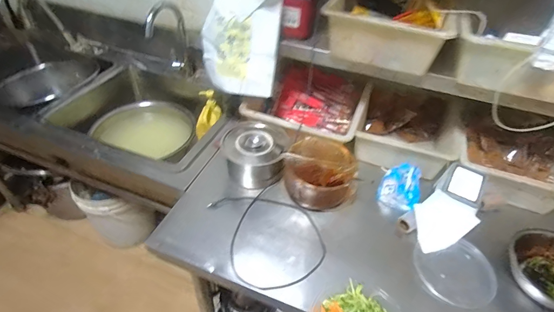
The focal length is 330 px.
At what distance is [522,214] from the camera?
868 millimetres

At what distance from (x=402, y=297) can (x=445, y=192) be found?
0.860ft

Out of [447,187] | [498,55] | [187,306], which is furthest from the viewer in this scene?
[187,306]

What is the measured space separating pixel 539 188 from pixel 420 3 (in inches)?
21.76

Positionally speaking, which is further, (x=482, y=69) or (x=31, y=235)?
(x=31, y=235)

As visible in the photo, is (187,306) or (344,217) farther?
(187,306)

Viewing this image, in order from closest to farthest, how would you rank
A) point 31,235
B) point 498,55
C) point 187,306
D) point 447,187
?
point 498,55
point 447,187
point 187,306
point 31,235

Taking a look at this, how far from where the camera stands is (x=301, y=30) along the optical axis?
2.794 ft

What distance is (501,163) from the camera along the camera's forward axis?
91.5 cm

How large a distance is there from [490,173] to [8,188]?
78.92 inches

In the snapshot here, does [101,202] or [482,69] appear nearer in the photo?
[482,69]

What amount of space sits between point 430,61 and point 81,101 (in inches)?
47.83

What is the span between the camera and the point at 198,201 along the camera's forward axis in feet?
2.71

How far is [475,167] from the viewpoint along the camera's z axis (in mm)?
841

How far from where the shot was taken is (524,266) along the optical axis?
2.449 feet

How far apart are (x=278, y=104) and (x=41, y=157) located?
1026mm

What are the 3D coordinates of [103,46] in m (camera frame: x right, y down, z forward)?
(-0.799, -0.503, 1.514)

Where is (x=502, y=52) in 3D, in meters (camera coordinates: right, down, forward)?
(0.445, -0.204, 0.648)

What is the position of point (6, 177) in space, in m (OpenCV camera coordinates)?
(-1.270, 0.103, 1.545)

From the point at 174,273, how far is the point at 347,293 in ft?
4.12

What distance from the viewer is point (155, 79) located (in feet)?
4.67

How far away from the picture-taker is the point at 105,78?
1.35 m

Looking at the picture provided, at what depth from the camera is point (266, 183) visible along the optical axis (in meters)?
0.88
